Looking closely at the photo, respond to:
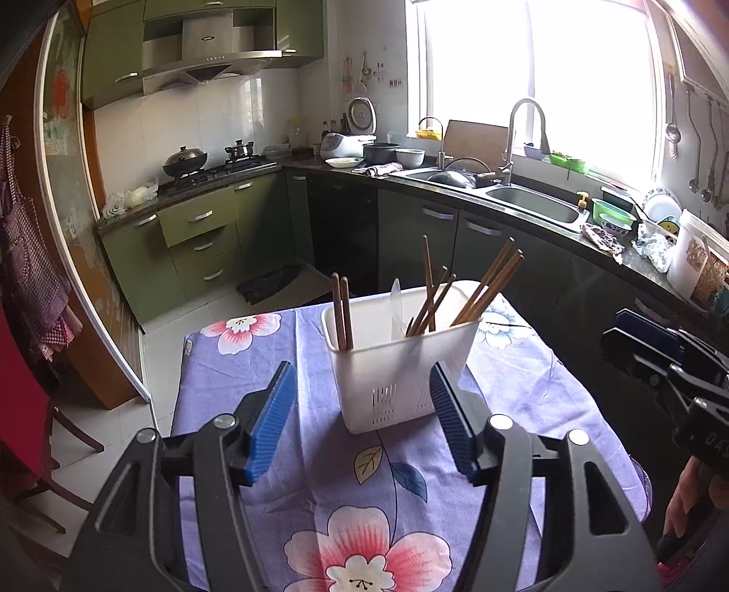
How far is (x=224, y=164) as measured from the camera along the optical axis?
1771 millimetres

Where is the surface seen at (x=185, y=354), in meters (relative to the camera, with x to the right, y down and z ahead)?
(-0.322, 0.102, 0.430)

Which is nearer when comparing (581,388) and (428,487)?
(428,487)

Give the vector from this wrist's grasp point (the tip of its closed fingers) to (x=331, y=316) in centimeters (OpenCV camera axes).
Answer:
(-2.8, -1.8, 12.4)

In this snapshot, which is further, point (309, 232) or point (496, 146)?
point (309, 232)

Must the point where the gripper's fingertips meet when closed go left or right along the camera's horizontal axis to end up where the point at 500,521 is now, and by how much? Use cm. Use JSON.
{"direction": "right", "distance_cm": 3.0}

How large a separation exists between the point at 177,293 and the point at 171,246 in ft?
1.239

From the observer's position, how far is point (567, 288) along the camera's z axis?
65.8 cm

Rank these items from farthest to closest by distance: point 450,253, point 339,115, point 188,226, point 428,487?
1. point 339,115
2. point 188,226
3. point 450,253
4. point 428,487

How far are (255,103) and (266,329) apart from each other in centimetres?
215.3

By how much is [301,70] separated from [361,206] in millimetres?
1641

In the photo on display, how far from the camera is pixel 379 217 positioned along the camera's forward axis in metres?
1.190

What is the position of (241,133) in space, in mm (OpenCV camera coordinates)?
(-950, -1302, 1776)

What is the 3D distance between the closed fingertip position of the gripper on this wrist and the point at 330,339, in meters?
0.105

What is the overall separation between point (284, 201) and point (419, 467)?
1.815m

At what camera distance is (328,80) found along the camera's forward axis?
5.272 ft

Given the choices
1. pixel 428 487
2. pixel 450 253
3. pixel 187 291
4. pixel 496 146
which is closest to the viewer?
pixel 428 487

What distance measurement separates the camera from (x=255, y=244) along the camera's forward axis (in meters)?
1.780

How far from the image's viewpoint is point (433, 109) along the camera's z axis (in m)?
1.400

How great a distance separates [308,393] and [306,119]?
2.323 m

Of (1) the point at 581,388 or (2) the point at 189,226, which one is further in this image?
(2) the point at 189,226

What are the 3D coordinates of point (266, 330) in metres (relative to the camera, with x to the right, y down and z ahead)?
(-0.167, 0.055, 0.468)

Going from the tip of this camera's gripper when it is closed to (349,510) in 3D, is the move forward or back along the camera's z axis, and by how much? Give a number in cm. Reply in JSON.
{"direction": "forward", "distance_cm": 10.1}

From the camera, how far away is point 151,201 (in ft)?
4.150

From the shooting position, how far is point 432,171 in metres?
1.234

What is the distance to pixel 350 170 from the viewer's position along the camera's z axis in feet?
4.133

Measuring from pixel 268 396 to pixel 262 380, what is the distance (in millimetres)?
322
